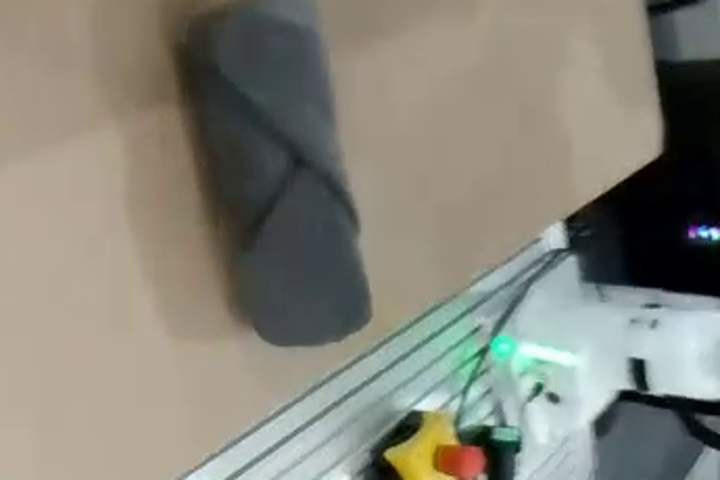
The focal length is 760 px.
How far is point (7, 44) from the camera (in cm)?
33.5
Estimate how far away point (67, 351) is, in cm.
38.3
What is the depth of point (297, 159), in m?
0.412
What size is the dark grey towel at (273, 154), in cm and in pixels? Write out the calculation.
True size ≈ 20.2 cm
Edge pixels: (242, 0), (313, 343)
Size in pixels = √((313 - 242)² + (343 - 0)²) = 350 px
